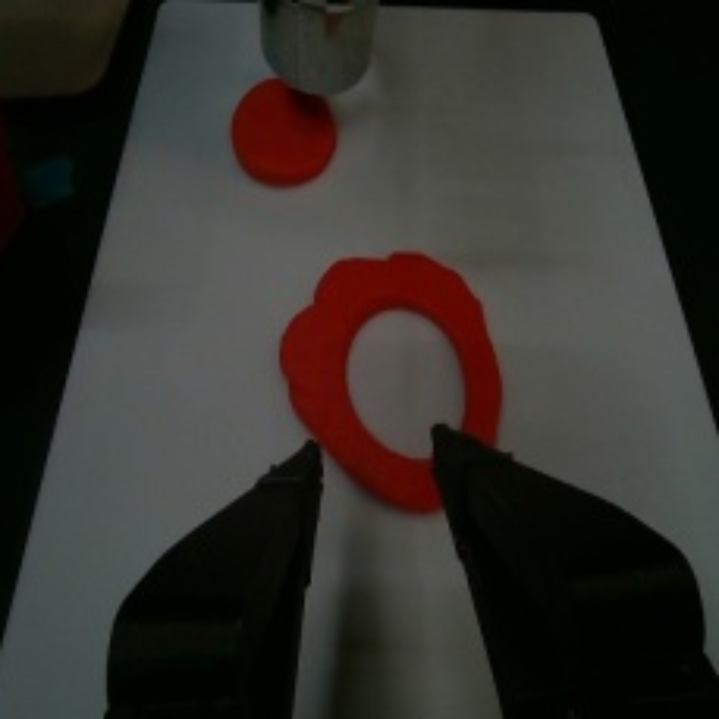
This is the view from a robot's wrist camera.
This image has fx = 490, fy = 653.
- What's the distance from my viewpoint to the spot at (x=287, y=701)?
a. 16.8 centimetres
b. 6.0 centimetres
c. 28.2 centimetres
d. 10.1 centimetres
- d
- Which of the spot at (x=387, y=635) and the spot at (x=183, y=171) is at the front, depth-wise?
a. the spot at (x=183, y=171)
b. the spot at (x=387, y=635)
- b
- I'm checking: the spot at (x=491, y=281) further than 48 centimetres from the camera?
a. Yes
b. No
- b
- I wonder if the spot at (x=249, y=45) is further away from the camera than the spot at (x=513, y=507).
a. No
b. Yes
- b
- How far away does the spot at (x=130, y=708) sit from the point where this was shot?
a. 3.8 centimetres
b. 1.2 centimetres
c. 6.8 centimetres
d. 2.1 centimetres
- c
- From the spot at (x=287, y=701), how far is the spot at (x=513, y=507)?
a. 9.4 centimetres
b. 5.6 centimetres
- b
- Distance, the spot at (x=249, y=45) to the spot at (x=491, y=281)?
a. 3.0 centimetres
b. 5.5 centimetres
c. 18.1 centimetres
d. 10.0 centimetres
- c
